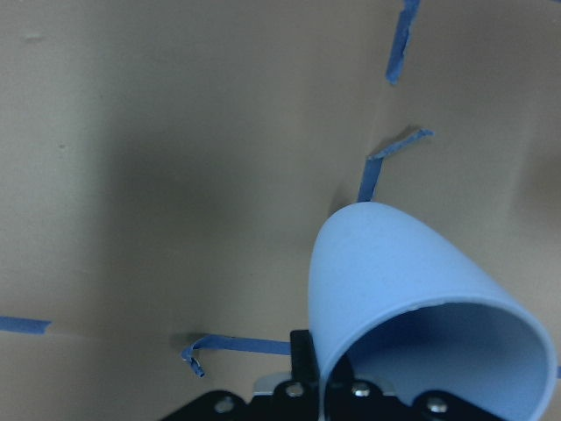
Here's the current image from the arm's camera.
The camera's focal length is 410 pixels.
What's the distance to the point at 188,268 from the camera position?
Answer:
0.251 m.
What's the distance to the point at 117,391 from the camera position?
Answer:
0.271 m.
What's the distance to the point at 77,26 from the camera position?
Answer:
0.209 m.
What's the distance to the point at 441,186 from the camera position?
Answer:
0.252 m.
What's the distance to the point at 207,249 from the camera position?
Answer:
0.249 m.
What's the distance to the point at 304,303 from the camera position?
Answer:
0.266 m.
